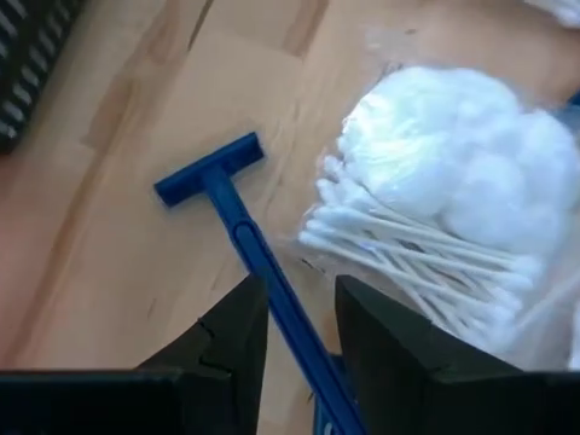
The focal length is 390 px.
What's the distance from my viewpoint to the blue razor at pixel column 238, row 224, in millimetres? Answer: 130 millimetres.
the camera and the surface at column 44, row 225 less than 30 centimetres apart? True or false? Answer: True.
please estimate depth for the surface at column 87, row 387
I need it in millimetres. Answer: 34 millimetres.
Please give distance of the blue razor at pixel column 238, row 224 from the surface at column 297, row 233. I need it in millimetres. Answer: 22 millimetres.
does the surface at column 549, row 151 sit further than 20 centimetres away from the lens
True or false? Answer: False.
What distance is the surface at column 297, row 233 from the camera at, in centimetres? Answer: 13.8 centimetres.
